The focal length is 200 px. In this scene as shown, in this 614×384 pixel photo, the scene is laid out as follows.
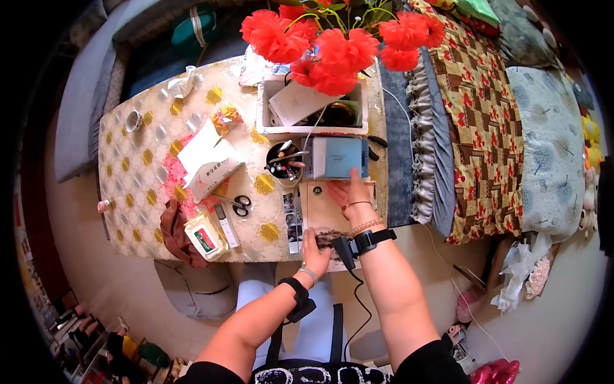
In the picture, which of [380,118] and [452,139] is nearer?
[380,118]

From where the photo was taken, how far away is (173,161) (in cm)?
54.3

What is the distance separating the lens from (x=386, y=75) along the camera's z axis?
0.916 m

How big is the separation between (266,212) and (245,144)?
0.223 metres

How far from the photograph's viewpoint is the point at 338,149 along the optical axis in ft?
1.438

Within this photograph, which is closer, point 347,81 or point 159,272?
point 347,81

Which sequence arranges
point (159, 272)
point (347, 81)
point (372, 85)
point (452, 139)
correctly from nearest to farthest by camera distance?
point (347, 81) < point (372, 85) < point (452, 139) < point (159, 272)

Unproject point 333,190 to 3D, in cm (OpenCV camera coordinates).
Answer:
(4.7, -3.6, 47.1)

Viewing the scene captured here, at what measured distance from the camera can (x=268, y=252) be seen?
2.082 ft

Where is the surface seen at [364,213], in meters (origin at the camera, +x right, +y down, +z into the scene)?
(0.099, 0.015, 0.374)

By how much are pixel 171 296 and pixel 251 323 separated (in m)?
1.238

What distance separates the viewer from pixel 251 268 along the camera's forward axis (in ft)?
2.959

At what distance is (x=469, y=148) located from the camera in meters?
0.594

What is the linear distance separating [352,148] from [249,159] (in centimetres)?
31.1

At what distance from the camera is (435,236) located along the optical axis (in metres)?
1.180

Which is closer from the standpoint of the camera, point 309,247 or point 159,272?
point 309,247

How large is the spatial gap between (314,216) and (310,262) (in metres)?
0.160

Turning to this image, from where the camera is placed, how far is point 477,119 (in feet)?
1.871

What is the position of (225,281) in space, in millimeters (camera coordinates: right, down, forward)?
(-505, 438, 998)

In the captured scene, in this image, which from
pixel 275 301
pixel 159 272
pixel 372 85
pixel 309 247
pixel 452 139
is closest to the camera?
pixel 275 301

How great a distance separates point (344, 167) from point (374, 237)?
181 millimetres

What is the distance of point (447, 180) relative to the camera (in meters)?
0.694

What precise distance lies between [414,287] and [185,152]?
720 mm
